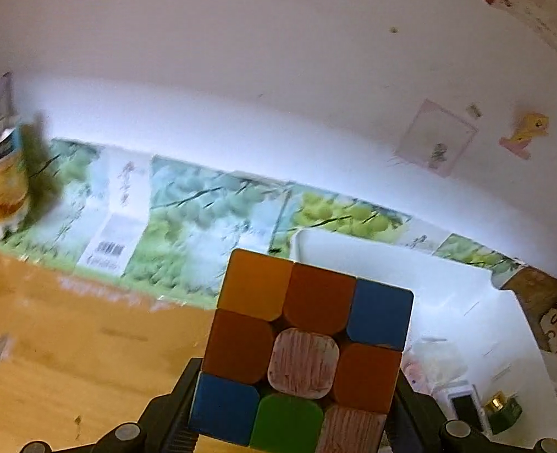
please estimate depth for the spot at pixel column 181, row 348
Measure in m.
0.294 metres
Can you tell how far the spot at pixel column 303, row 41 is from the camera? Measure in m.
0.271 metres
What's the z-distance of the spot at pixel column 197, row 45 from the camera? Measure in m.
0.276 metres
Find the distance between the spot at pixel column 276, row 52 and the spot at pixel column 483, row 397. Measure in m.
0.452 metres
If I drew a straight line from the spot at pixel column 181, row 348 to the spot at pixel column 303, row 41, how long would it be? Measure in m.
0.304 metres
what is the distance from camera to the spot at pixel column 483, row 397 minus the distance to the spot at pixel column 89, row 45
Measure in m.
0.056 metres
